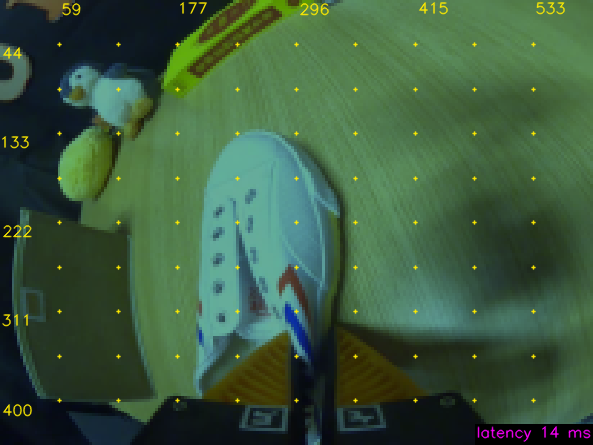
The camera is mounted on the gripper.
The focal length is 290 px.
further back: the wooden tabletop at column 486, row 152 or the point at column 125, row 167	the point at column 125, row 167
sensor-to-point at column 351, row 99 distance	8 inches
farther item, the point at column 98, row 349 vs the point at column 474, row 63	the point at column 98, row 349
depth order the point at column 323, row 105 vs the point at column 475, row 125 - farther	the point at column 323, row 105
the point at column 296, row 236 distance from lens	6 inches
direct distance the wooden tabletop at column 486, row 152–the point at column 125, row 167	21 inches
